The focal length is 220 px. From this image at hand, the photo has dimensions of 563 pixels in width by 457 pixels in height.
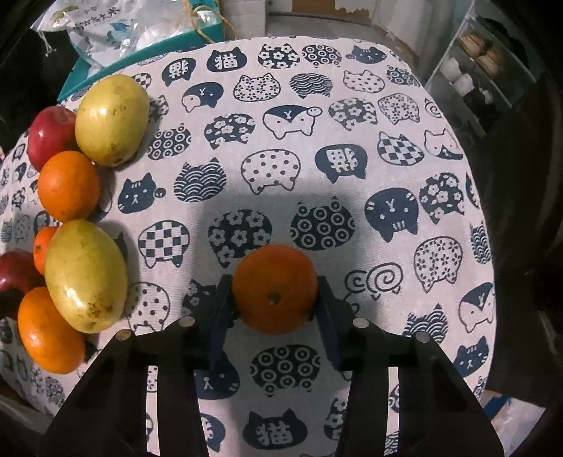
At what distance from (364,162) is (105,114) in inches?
7.65

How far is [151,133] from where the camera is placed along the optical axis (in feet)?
0.53

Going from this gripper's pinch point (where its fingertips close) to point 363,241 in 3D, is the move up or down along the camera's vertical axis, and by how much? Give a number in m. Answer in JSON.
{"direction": "up", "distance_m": 0.028}

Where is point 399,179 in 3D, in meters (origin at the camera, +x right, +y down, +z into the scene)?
(0.091, -0.035, 0.134)

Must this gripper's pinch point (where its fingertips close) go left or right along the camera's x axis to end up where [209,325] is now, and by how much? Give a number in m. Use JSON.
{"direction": "left", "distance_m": 0.025}

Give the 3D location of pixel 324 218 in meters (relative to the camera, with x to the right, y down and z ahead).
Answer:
(0.034, -0.006, 0.139)

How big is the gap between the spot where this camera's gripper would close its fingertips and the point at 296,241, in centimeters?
3.2

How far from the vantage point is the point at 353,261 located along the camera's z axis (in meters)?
0.13

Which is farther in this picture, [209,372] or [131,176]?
[131,176]

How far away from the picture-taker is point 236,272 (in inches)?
4.23

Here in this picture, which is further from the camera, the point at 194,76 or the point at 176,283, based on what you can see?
the point at 194,76

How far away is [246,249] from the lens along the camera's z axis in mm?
136

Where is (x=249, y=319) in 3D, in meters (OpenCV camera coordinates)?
(-0.011, 0.045, 0.099)

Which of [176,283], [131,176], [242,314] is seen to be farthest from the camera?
[131,176]

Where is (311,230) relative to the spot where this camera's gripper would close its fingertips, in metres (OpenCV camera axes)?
(0.024, -0.034, 0.008)

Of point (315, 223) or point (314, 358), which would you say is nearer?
point (314, 358)

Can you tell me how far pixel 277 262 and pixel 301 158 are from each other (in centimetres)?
8.5

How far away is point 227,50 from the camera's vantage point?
0.538 ft

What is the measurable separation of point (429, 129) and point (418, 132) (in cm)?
1.5

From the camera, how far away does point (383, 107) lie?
0.15m

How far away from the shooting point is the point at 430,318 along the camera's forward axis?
110 mm

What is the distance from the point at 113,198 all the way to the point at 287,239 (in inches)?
5.85

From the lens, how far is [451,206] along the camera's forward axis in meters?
0.12

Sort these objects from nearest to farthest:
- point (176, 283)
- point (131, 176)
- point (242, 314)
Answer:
1. point (242, 314)
2. point (176, 283)
3. point (131, 176)

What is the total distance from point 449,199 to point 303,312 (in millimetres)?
132

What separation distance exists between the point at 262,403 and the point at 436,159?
0.21 meters

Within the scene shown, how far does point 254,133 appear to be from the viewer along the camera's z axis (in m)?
0.16
